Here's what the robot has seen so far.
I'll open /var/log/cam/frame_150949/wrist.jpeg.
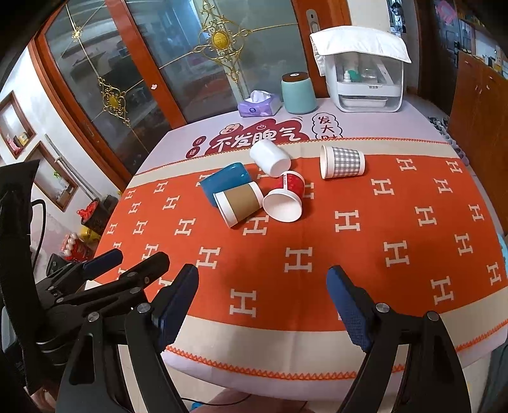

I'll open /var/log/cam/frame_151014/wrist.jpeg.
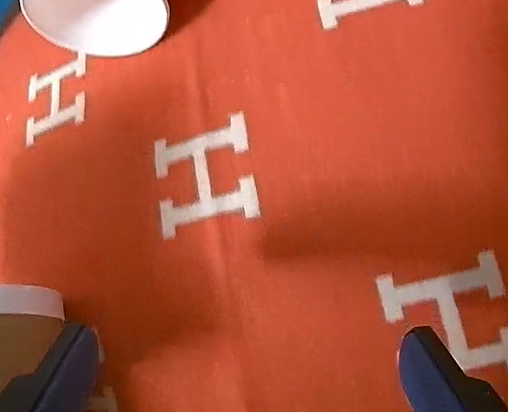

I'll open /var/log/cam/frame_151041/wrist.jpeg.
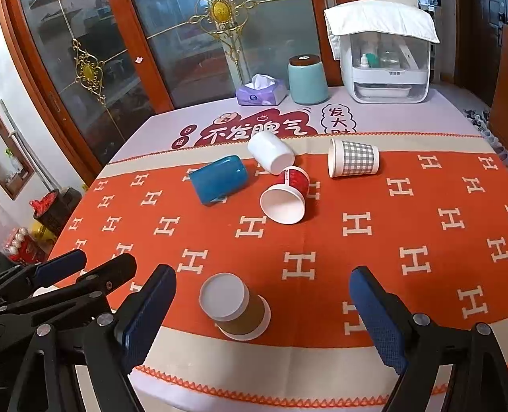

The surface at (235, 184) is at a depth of 18.3in.
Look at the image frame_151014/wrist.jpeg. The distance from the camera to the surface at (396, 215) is 6.6in.
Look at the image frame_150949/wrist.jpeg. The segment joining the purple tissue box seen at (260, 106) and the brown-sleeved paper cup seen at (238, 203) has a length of 17.8in.
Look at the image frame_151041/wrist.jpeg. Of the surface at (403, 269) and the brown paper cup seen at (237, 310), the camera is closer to the brown paper cup seen at (237, 310).
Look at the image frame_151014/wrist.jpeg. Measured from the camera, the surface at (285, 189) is 7.3in away.
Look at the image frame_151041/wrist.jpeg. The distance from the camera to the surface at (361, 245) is 13.4in.
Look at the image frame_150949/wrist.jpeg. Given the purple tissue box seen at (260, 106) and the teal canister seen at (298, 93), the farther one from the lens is the purple tissue box.
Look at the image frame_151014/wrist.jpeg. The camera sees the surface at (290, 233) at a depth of 7.2in.
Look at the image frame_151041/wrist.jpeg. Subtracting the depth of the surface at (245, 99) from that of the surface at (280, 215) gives -13.1in.
